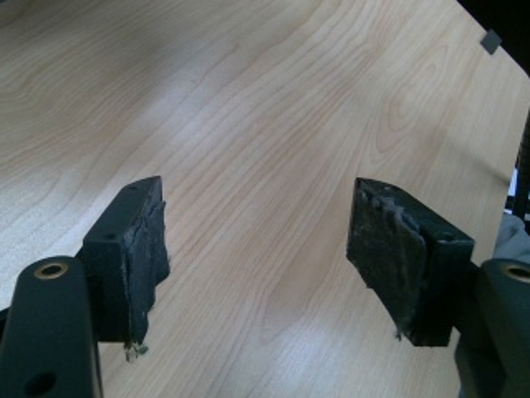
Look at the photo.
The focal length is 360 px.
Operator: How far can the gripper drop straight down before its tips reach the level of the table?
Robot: The drop is 3.2in.
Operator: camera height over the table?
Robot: It's 6.9in up.
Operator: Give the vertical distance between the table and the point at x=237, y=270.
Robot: Its height is 0.0in.
